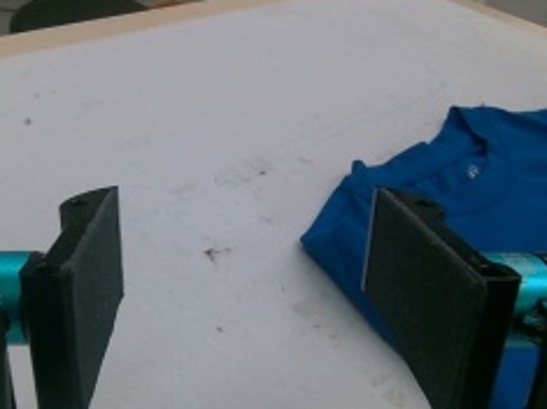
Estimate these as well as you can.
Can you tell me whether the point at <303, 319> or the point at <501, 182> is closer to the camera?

the point at <303, 319>

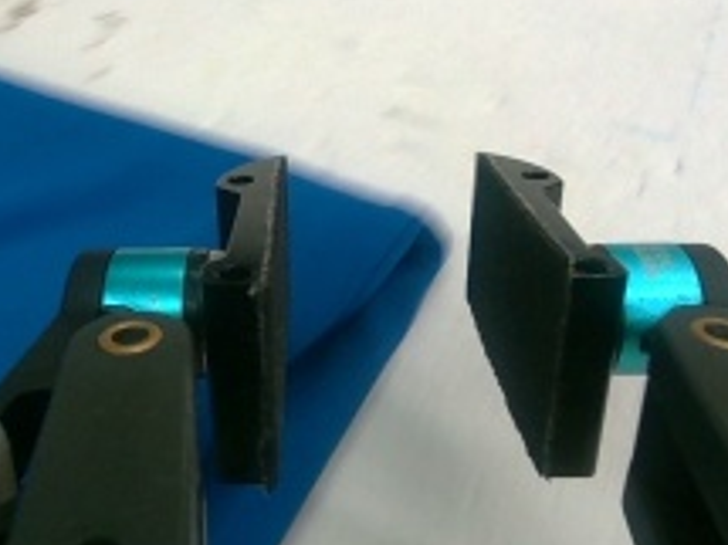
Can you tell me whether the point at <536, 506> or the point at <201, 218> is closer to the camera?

the point at <536, 506>

